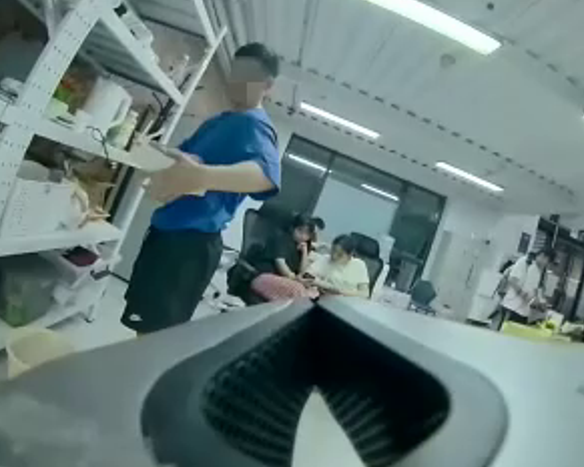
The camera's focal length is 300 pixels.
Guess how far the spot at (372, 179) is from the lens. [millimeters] 4592 millimeters
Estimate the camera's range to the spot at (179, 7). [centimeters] 122.3 centimeters
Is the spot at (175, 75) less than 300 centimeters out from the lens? yes
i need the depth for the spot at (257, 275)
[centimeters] 218.5 centimeters
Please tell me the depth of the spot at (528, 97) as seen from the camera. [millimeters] 2133 millimeters
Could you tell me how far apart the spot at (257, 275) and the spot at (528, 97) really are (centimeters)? 281.4 centimeters
